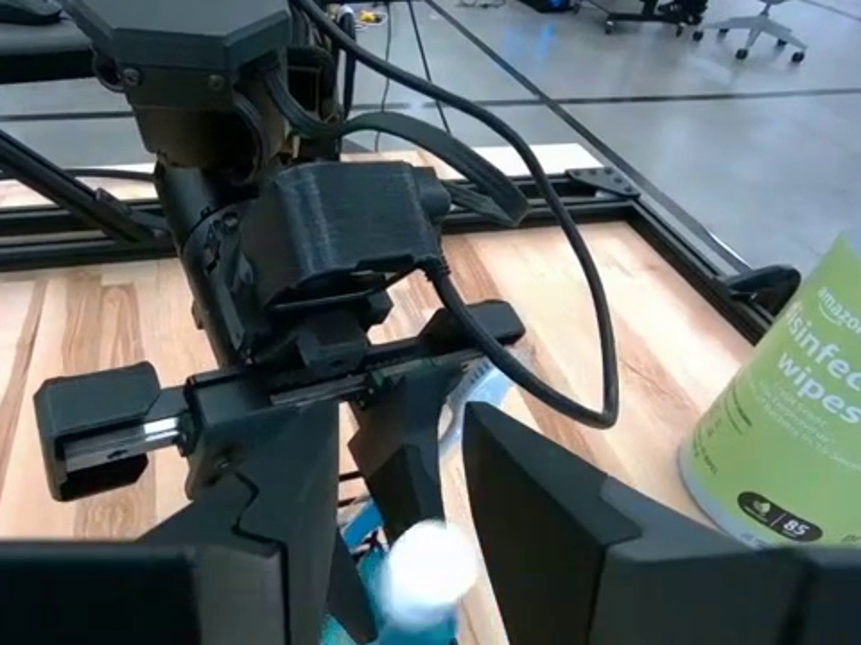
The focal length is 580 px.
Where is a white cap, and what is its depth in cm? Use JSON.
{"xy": [431, 561], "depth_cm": 18.6}
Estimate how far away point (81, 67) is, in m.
0.780
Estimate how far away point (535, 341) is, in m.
0.481
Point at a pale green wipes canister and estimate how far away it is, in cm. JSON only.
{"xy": [799, 455], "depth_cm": 30.6}
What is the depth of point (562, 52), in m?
3.791
